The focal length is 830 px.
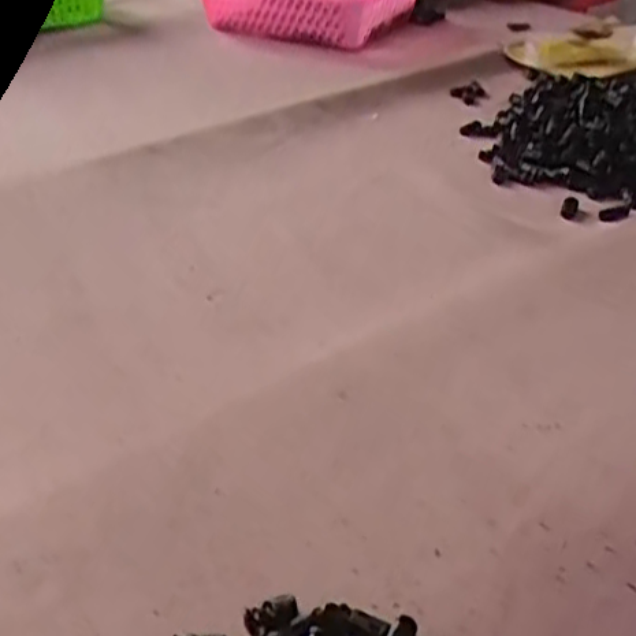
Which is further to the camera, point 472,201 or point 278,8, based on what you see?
point 278,8

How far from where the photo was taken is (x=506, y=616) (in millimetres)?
424

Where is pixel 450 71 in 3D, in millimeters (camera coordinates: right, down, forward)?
(174, -323, 1088)

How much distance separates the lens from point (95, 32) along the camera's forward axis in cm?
125.1

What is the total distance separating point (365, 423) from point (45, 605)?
220 millimetres

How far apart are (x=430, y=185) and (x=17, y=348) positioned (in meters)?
0.421

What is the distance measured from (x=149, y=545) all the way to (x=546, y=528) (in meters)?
0.223

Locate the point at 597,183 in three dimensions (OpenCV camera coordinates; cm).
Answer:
(26.8, -12.9, 80.3)

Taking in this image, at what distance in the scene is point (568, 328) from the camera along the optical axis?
23.82 inches

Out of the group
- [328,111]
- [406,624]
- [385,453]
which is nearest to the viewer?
[406,624]

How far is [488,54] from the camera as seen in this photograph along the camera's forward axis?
1.098 metres

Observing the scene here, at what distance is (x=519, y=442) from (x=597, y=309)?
0.154 metres

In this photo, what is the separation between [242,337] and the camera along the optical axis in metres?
0.621

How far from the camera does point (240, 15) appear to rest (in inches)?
45.53

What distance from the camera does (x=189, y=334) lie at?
0.617 meters

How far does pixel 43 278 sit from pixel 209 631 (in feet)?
1.237

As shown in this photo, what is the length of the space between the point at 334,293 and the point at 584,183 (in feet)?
0.965

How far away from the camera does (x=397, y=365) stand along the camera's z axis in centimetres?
57.2

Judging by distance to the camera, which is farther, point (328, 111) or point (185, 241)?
point (328, 111)

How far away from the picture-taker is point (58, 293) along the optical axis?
0.670 metres

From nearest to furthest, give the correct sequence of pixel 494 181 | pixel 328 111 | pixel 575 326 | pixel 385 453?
pixel 385 453, pixel 575 326, pixel 494 181, pixel 328 111

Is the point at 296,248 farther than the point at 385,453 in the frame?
Yes

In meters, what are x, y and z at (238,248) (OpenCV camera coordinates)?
(-0.069, -0.061, 0.721)
